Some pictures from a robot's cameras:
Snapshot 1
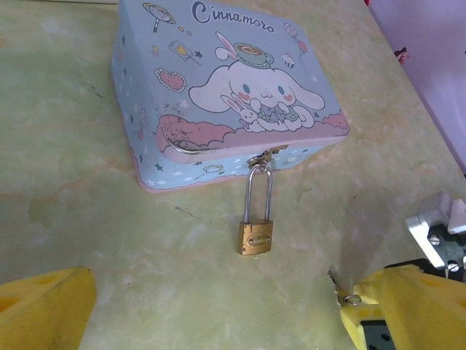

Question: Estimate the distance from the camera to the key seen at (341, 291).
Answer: 27.2 centimetres.

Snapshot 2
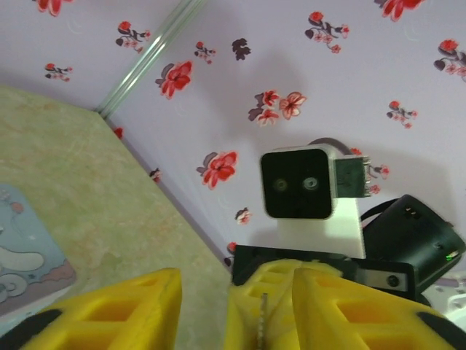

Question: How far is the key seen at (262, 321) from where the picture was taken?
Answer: 9.7 centimetres.

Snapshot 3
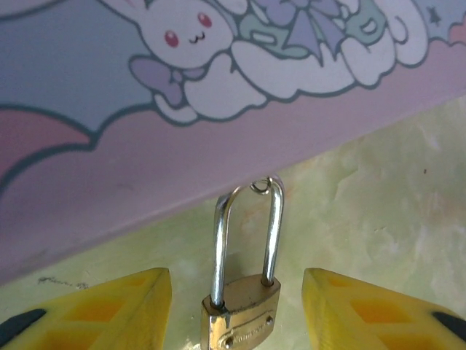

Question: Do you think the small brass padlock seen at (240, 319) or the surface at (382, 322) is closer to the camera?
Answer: The surface at (382, 322).

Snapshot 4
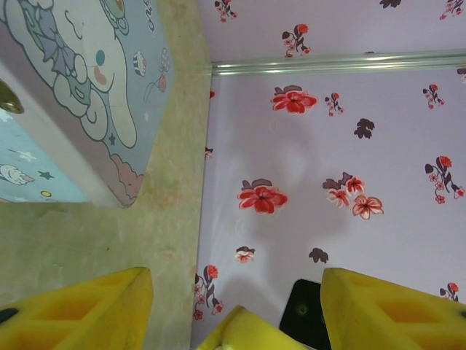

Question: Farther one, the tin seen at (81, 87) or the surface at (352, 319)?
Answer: The tin seen at (81, 87).

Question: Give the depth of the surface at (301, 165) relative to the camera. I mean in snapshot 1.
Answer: 31.7 centimetres.

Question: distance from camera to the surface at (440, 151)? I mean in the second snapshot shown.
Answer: 61.9 centimetres.

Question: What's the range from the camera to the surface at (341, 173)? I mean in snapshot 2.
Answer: 16.0 centimetres.

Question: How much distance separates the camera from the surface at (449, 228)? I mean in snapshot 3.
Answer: 20.1 centimetres.

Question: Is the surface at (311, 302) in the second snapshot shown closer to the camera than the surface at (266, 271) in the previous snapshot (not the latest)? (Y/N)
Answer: Y.

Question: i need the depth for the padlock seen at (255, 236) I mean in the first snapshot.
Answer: 22.8 centimetres.

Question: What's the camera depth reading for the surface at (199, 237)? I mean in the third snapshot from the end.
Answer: 68.6 centimetres.

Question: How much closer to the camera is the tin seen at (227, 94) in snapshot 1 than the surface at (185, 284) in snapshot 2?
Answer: 31.7 centimetres.

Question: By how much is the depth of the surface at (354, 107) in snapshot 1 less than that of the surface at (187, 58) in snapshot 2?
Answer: 35.0 centimetres.

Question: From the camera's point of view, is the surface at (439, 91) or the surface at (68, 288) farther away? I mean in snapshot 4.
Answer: The surface at (439, 91).

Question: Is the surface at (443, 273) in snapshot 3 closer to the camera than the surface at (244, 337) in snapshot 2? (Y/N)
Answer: N.

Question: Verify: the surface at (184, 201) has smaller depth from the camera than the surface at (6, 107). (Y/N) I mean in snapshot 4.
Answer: N.

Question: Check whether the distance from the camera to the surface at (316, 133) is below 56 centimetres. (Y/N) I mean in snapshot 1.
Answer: Y.

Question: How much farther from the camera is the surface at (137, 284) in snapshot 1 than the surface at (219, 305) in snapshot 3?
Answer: 9.4 centimetres.

